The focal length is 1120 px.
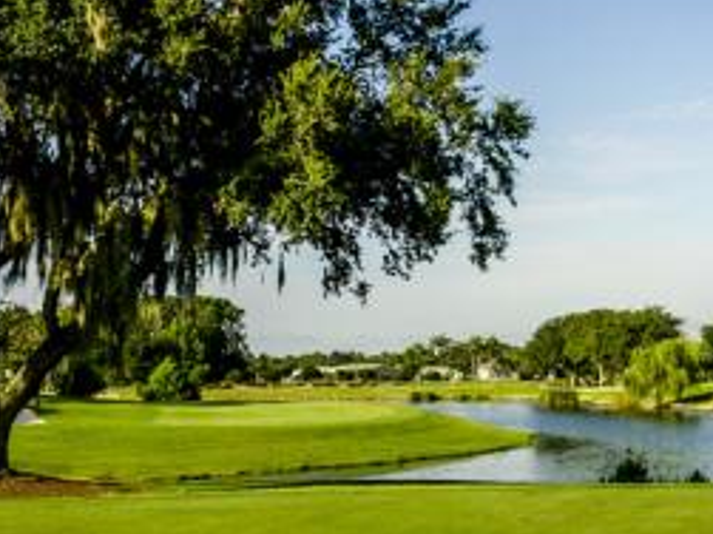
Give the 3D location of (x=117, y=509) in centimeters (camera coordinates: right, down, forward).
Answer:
(-365, 371, 1689)

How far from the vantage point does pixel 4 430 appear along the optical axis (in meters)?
24.4

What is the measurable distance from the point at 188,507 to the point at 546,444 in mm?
43905

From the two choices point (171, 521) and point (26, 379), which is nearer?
point (171, 521)

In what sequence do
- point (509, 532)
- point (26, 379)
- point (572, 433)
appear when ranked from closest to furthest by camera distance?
point (509, 532), point (26, 379), point (572, 433)

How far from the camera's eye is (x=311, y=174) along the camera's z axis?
19.4m

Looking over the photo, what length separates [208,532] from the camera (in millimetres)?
13789

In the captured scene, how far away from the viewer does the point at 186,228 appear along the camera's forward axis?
72.6ft

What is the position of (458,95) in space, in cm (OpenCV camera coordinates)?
(194, -323, 2163)

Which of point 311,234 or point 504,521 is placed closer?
point 504,521

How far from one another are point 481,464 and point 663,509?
103 feet

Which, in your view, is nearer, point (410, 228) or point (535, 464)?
point (410, 228)

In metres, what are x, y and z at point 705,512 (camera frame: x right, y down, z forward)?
(4.95, 3.48, 15.69)

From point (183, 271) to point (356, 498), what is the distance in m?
7.03

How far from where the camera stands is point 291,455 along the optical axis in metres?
44.0

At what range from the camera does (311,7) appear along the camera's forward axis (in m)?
23.2

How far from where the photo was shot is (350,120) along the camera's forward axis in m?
21.6

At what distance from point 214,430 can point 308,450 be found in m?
6.07

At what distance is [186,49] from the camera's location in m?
20.4

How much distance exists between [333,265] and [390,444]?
92.5ft

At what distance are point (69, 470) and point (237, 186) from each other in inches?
772

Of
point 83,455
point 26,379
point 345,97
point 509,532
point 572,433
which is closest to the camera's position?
point 509,532

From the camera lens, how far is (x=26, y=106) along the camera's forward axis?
22.1 metres
